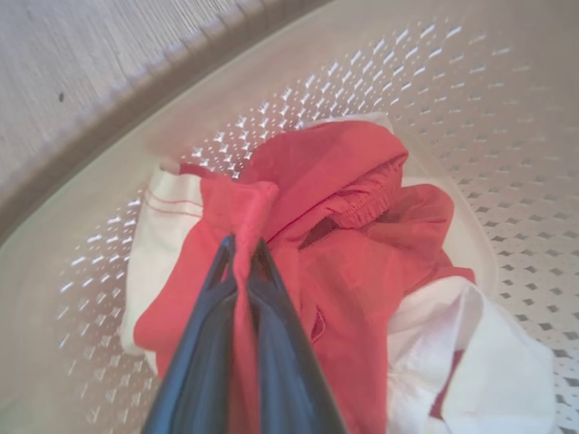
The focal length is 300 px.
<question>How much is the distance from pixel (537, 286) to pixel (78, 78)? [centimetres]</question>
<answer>36.7 cm.</answer>
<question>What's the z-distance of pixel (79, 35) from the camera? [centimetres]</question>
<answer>22.8 cm.</answer>
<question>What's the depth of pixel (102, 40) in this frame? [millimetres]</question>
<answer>231 mm.</answer>
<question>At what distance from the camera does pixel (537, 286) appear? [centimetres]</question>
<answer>18.5 cm.</answer>
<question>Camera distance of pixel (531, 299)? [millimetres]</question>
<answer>187 mm.</answer>
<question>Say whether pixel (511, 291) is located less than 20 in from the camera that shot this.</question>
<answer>Yes.</answer>
